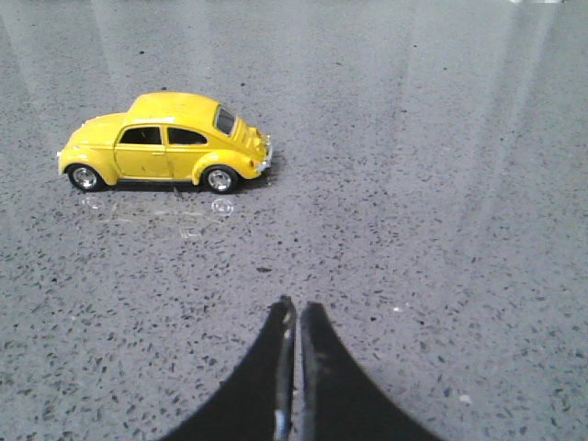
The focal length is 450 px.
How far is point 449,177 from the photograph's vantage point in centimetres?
25.0

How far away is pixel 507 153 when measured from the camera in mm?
271

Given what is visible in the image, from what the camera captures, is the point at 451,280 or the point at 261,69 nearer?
the point at 451,280

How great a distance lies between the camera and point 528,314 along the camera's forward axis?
0.17 meters

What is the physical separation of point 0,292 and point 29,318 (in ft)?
0.07

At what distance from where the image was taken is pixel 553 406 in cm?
14.4

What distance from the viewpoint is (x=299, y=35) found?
466mm

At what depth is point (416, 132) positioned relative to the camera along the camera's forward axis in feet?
0.96

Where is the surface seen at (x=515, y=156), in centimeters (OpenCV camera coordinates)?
(13.0, -3.2, 26.9)

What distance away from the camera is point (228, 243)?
0.21 m

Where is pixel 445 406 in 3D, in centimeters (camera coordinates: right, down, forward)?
(4.7, 6.2, 14.4)

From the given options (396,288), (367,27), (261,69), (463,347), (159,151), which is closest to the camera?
(463,347)

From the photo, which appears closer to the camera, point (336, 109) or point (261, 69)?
point (336, 109)

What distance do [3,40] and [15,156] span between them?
0.25 metres

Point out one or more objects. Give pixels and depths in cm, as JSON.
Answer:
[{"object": "yellow beetle", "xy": [167, 143], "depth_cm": 22.4}]

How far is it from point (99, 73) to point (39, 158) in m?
0.14

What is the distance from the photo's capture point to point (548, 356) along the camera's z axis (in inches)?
6.26

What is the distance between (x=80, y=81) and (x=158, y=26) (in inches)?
6.33
